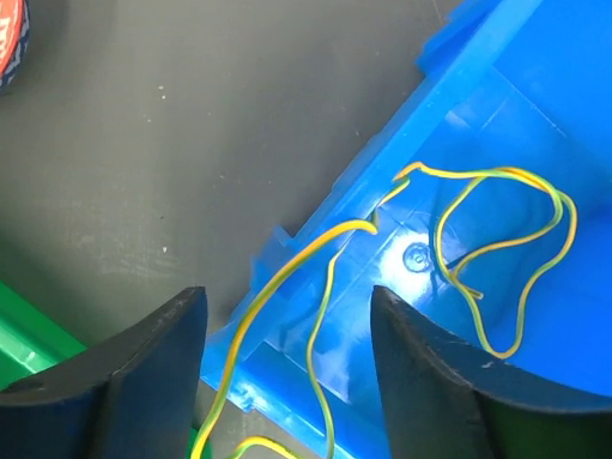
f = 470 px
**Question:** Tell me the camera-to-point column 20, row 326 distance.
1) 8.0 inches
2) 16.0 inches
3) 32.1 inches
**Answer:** 1

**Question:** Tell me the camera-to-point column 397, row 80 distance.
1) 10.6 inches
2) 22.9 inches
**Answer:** 1

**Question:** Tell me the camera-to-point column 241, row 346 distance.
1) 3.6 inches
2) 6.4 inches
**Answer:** 2

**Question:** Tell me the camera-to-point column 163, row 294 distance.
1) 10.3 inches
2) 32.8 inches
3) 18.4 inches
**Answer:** 1

